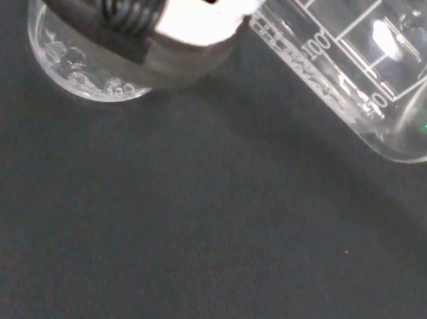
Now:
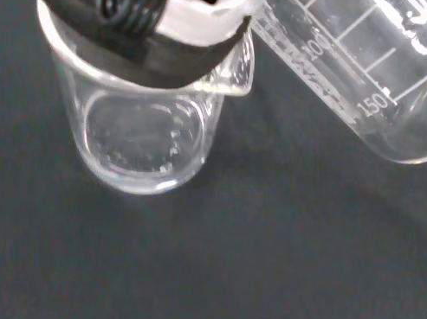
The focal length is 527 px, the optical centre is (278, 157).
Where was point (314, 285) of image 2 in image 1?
[250, 217]
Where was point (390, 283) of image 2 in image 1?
[317, 224]
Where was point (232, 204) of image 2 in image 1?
[182, 126]
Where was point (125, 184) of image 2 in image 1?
[73, 86]
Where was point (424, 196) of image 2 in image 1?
[362, 148]
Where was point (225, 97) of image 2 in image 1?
hidden
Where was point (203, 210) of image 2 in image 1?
[152, 127]
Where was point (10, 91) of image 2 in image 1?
out of view
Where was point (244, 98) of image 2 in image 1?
hidden
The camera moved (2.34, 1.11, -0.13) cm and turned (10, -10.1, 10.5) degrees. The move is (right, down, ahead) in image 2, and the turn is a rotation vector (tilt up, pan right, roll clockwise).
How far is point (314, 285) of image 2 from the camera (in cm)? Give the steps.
In image 1: (250, 217)
Lens distortion: small
Corrected for the turn = (250, 217) rotated by (-10, 10.1, -10.5) degrees = (364, 309)
Shift in x = 364 − 314 = 50 px
Pixels from centre = 364 − 278 = 86 px
Depth = (focal length × move right − pixels from centre × move ahead) / shift = (527 × 2.34 − 86 × (-0.13)) / 50 = (1233.18 − (-11.18)) / 50 = 1244.36 / 50 = 24.9 cm
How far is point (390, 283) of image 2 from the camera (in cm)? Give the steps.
In image 1: (317, 224)
Lens distortion: small
Corrected for the turn = (317, 224) rotated by (-10, 10.1, -10.5) degrees = (437, 306)
Shift in x = 437 − 390 = 47 px
Pixels from centre = 437 − 278 = 159 px
Depth = (focal length × move right − pixels from centre × move ahead) / shift = (527 × 2.34 − 159 × (-0.13)) / 47 = (1233.18 − (-20.67)) / 47 = 1253.85 / 47 = 26.7 cm
